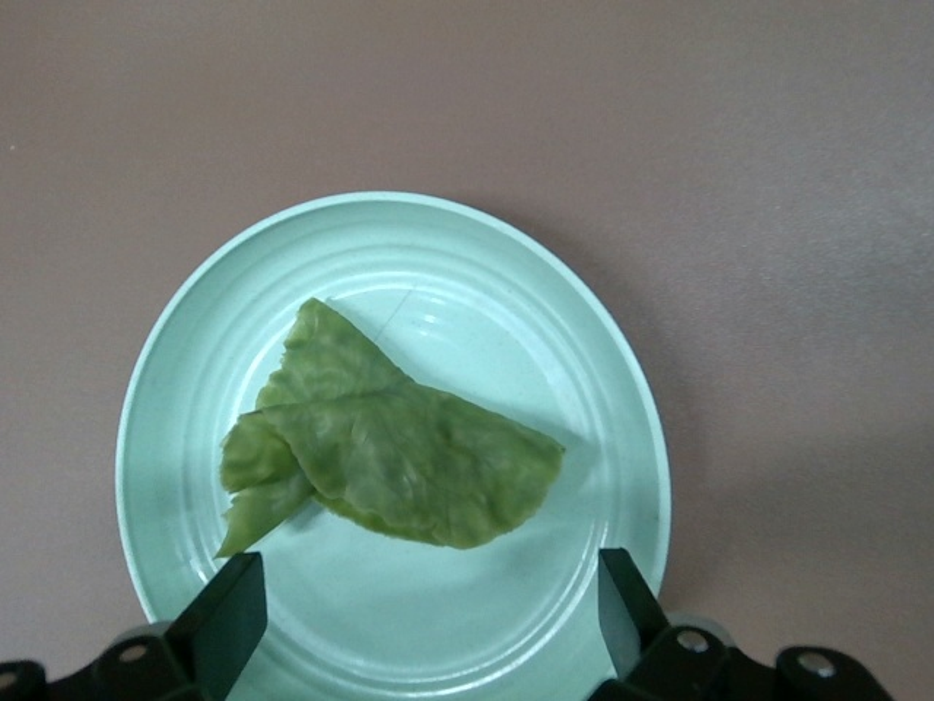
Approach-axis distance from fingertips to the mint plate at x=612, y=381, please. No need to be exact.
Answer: Roughly 0.02 m ahead of the tips.
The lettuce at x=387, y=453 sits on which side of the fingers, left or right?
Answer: Left, I think.
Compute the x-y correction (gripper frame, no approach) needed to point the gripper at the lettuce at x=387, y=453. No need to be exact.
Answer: The gripper should go 0.01 m to the left and 0.03 m up.
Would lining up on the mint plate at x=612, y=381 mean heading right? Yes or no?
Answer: Yes
